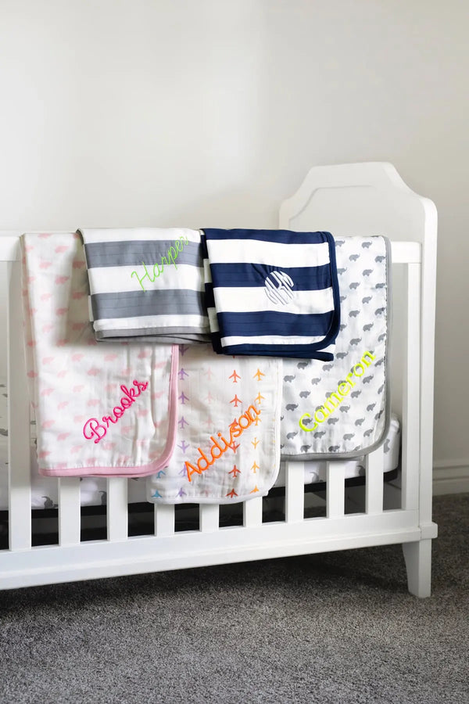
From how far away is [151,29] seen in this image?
6.44 ft

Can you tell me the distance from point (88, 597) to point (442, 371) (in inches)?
48.6

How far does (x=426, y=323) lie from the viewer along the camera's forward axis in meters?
1.49

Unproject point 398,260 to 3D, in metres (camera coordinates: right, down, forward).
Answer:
(0.31, -0.17, 1.46)

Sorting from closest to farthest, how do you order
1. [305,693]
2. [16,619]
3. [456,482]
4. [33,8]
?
[305,693] → [16,619] → [33,8] → [456,482]

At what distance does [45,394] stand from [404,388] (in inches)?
27.3

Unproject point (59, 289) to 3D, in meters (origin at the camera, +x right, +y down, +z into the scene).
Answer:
(-0.28, -0.10, 1.22)

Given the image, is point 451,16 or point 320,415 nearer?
point 320,415

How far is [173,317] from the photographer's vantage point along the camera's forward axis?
1.24 metres

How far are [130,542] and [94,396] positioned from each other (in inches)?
10.7

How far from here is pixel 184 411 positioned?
4.28 feet

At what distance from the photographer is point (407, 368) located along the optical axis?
58.7 inches

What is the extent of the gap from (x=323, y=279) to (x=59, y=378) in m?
0.48

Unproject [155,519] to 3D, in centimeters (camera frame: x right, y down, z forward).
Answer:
(-14, 29, 135)

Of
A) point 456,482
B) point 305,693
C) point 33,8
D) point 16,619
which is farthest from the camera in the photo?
point 456,482

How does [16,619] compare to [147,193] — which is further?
[147,193]

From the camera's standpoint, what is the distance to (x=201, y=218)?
6.81 feet

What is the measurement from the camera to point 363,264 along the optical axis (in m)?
1.40

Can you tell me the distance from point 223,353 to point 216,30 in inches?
44.6

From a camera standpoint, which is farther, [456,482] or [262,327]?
[456,482]

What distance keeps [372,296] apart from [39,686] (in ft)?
2.80

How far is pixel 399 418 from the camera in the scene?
1619 millimetres

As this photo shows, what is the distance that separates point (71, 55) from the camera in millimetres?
1916
